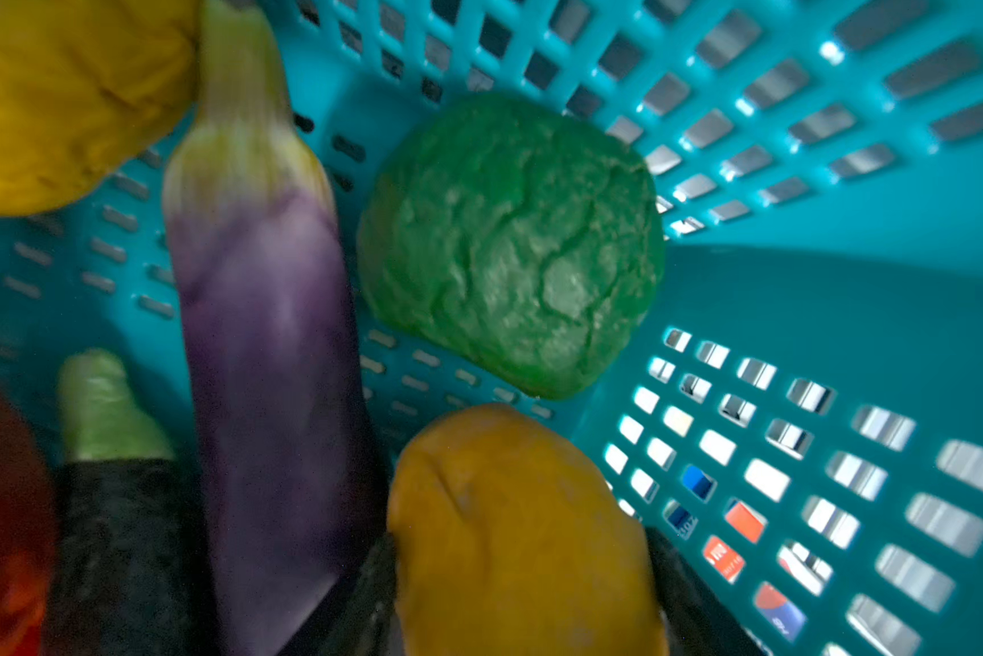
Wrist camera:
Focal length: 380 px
Q1. If the aim is to nudge the purple eggplant at <268, 327> so it ends up nearer the green vegetable at <510, 244>, should the gripper contact the purple eggplant at <268, 327> on its left or right side from the camera's perspective?
A1. left

Q2. Slicing the image top to bottom at a point between the green vegetable at <510, 244> and the purple eggplant at <268, 327>, would the green vegetable at <510, 244> be in the left or right half?
A2. right

